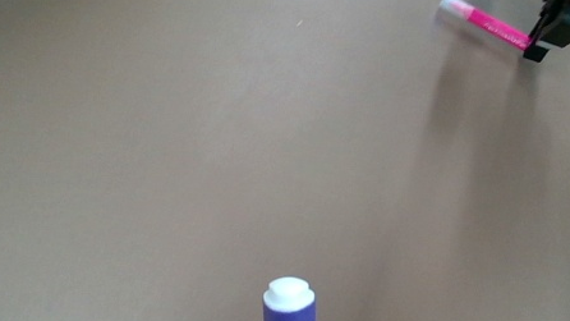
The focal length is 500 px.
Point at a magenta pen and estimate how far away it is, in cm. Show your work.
Pixel: (453, 5)
Edges: (442, 0), (530, 44)
Span in pixels = sqrt((530 - 442)^2 + (44 - 0)^2) = 98 px
True span: about 11.0 cm
Depth = focal length * true span / span in pixels = 500 * 11.0 / 98 = 56.1 cm
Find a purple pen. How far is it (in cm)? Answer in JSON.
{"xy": [288, 297], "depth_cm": 14.5}
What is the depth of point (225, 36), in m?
0.434
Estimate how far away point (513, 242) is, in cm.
44.7
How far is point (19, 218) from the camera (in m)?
0.318
